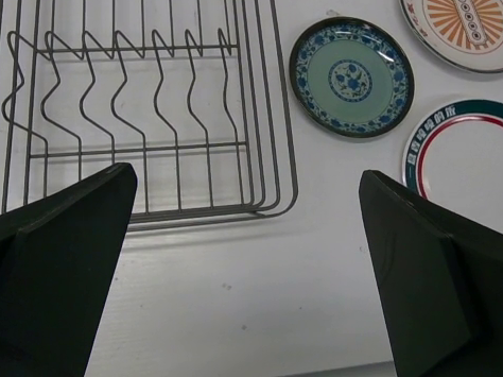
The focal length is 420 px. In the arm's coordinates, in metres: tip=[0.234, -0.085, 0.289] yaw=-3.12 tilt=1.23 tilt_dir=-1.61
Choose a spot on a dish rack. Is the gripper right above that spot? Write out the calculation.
Dish rack: pixel (121, 41)
Where the gripper would land: (201, 240)
Offset right in the picture ≈ -0.102 m
Offset up in the picture ≈ 0.208 m
Picture right, in the arm's axes = (cos(yaw), sin(yaw)) = (cos(-3.12), sin(-3.12)) = (-1.000, -0.022)
Picture up, in the arm's axes = (-sin(yaw), cos(yaw)) = (0.022, -1.000)
Move = offset right * picture right + offset up * picture up = -0.102 * (-1.000, -0.022) + 0.208 * (0.022, -1.000) = (0.107, -0.206) m
Target = tip + move = (0.234, -0.085) + (0.107, -0.206) = (0.341, -0.291) m
Length of the move = sqrt(0.107^2 + (-0.206)^2) = 0.232 m
Lined up (within 0.02 m)? 0.232 >= 0.02, so no
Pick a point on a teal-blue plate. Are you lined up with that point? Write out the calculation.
Teal-blue plate: pixel (352, 84)
Where the gripper would land: (201, 240)
Offset right in the picture ≈ 0.164 m
Offset up in the picture ≈ 0.181 m
Picture right, in the arm's axes = (cos(yaw), sin(yaw)) = (cos(-3.12), sin(-3.12)) = (-1.000, -0.022)
Picture up, in the arm's axes = (-sin(yaw), cos(yaw)) = (0.022, -1.000)
Move = offset right * picture right + offset up * picture up = 0.164 * (-1.000, -0.022) + 0.181 * (0.022, -1.000) = (-0.160, -0.185) m
Target = tip + move = (0.234, -0.085) + (-0.160, -0.185) = (0.074, -0.270) m
Length of the move = sqrt((-0.160)^2 + (-0.185)^2) = 0.245 m
Lined up (within 0.02 m)? 0.245 >= 0.02, so no
